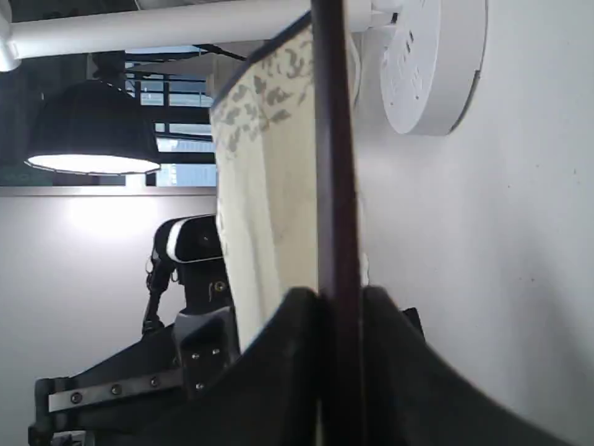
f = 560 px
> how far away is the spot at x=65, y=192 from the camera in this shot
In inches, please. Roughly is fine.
Roughly 176 in.
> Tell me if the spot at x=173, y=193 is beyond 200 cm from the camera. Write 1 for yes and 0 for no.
1
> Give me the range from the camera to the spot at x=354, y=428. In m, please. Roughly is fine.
Roughly 0.10 m.
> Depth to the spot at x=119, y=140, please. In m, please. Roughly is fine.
Looks like 3.49 m.
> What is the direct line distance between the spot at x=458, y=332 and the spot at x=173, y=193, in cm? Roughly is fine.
I get 429 cm.
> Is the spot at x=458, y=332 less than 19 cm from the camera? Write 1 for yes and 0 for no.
0
